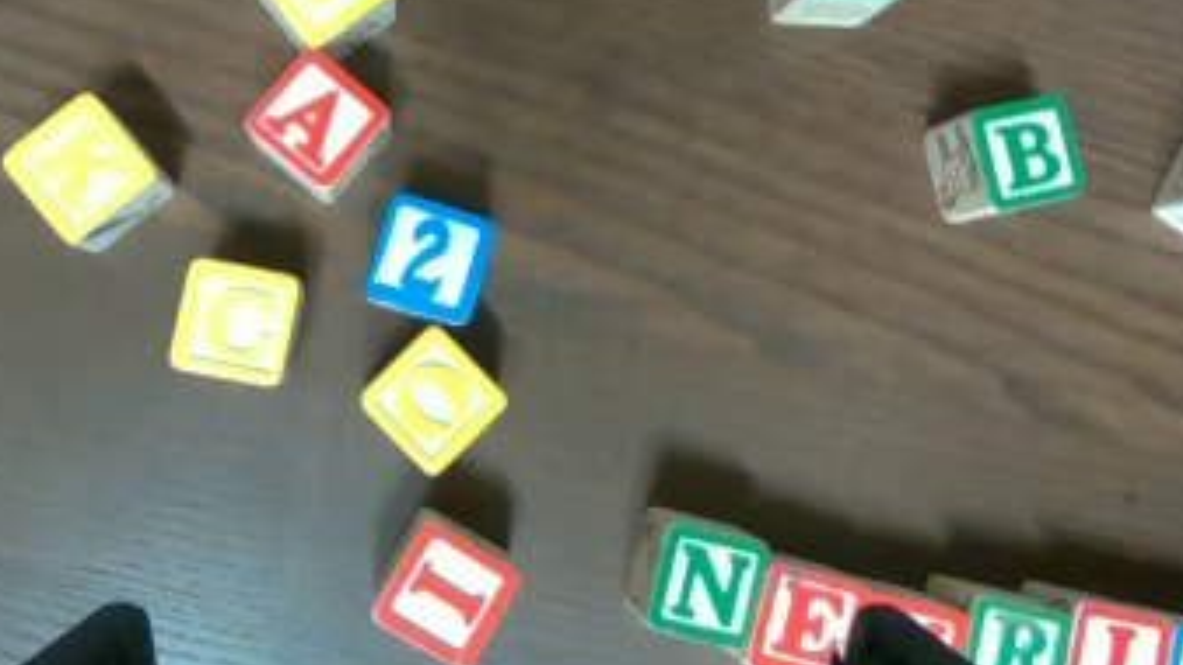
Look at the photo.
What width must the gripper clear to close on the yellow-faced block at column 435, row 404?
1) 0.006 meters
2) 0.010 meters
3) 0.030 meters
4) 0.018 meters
3
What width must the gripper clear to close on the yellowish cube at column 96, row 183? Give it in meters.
0.030 meters
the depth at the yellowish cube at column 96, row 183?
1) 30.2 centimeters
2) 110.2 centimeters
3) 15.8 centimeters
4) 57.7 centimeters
1
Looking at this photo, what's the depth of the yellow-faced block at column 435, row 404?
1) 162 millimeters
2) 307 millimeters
2
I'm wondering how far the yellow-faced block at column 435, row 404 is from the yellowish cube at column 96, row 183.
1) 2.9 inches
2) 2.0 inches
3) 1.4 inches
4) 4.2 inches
4
